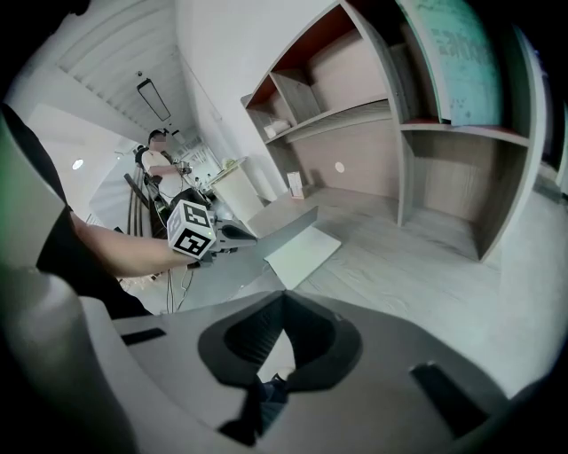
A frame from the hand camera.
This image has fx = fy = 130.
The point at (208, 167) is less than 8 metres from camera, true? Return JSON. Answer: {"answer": true}
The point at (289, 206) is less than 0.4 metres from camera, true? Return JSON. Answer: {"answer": false}
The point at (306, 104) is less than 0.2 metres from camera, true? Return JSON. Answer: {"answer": false}
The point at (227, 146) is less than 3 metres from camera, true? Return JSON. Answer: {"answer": true}
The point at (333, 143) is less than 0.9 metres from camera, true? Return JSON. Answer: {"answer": true}
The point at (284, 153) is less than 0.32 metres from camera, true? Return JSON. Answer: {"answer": false}
